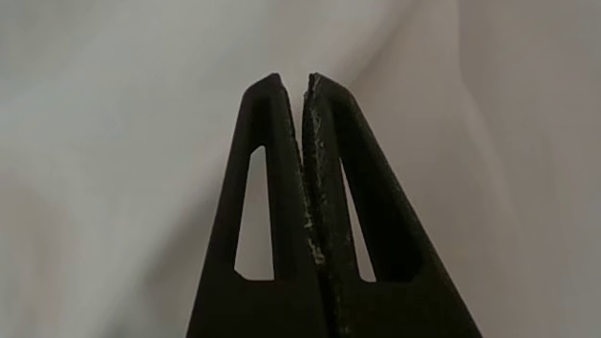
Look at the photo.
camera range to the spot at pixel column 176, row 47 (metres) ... 0.17
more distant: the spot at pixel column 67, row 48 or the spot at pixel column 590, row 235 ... spot at pixel column 590, row 235
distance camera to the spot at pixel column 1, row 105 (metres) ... 0.17
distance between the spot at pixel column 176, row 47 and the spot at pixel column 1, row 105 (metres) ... 0.06
